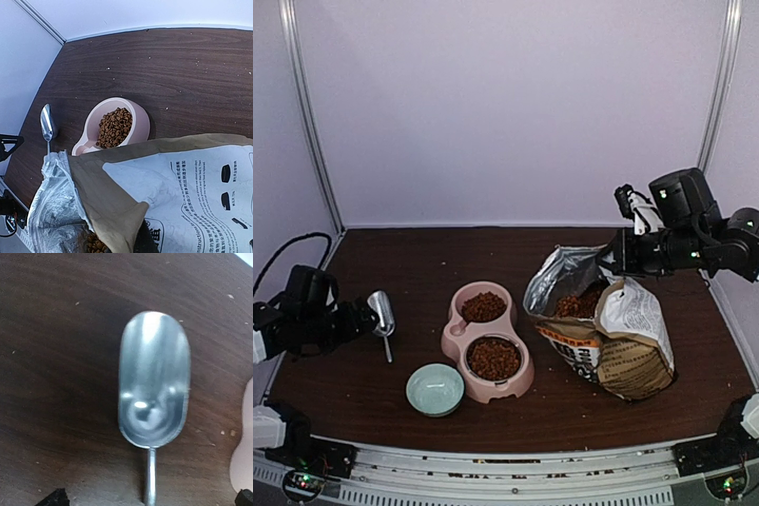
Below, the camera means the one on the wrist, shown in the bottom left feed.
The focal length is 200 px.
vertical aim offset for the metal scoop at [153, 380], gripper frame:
Up: 3.4 centimeters
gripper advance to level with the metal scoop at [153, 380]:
8.6 centimeters
